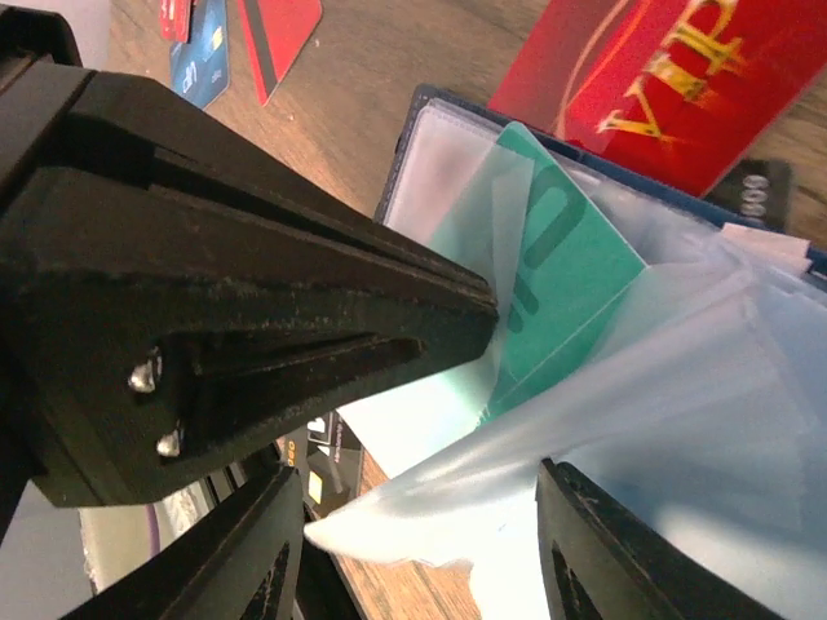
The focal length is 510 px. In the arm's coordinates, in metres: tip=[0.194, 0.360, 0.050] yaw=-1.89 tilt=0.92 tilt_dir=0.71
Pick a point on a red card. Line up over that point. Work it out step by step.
Red card: at (664, 87)
Where the gripper would land: (449, 482)
Error right in the image: about 0.031 m
Error up in the image: about 0.075 m
Image right, in the arm's axes = (cos(yaw), sin(yaw)) = (cos(-1.89), sin(-1.89)) = (-0.314, -0.949)
Image up, in the arm's axes = (-sin(yaw), cos(yaw)) = (0.949, -0.314)
Move = error right * image right + error up * image up = 0.031 * (-0.314, -0.949) + 0.075 * (0.949, -0.314) = (0.061, -0.053) m
Goal = tip + move = (0.194, 0.360) + (0.061, -0.053) = (0.255, 0.307) m
Length of the move = sqrt(0.061^2 + (-0.053)^2) = 0.081 m
Lined up to begin with (within 0.02 m)? 0.081 >= 0.02, so no
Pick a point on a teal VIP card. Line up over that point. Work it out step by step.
Teal VIP card: at (578, 265)
Where the gripper would land: (449, 482)
Error right in the image: about 0.021 m
Error up in the image: about 0.043 m
Image right, in the arm's axes = (cos(yaw), sin(yaw)) = (cos(-1.89), sin(-1.89)) = (-0.314, -0.949)
Image up, in the arm's axes = (-sin(yaw), cos(yaw)) = (0.949, -0.314)
Move = error right * image right + error up * image up = 0.021 * (-0.314, -0.949) + 0.043 * (0.949, -0.314) = (0.034, -0.033) m
Goal = tip + move = (0.194, 0.360) + (0.034, -0.033) = (0.228, 0.327) m
Length of the move = sqrt(0.034^2 + (-0.033)^2) = 0.047 m
Lined up to begin with (within 0.02 m)? 0.047 >= 0.02, so no
